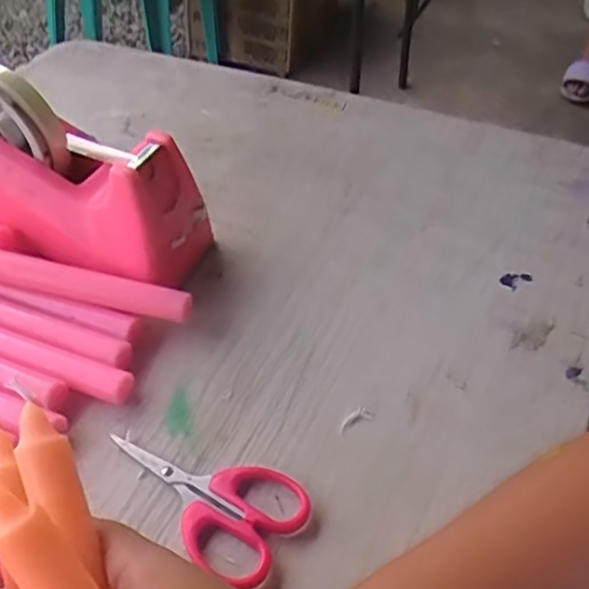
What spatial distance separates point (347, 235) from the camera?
1.581 ft

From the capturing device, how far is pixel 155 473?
0.349m

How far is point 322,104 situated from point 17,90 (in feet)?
0.925

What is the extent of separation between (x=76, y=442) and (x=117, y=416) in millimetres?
26

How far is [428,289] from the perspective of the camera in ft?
1.457

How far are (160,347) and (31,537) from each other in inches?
7.92

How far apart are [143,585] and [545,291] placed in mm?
322

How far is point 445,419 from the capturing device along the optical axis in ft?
1.218

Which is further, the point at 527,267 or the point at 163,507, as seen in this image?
the point at 527,267

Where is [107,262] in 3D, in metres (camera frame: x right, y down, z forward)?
(-0.116, -0.020, 0.423)

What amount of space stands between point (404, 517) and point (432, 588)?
0.080m

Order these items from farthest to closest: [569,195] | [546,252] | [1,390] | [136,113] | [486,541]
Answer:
[136,113], [569,195], [546,252], [1,390], [486,541]

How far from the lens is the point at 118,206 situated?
40.1 centimetres

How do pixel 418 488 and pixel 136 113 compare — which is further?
pixel 136 113

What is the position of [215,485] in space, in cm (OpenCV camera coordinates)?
(-4.0, 9.7, 33.9)

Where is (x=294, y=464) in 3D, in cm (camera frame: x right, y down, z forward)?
(0.0, 9.0, 35.4)

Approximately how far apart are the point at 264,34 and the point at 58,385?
1.852m

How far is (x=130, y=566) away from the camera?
9.35 inches

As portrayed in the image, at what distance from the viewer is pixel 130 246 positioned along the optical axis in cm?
41.3

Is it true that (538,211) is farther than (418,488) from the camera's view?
Yes

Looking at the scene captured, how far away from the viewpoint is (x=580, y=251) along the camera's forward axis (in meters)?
0.484

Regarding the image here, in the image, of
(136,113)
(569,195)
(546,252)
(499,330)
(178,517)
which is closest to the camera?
(178,517)

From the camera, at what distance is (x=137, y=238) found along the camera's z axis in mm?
409
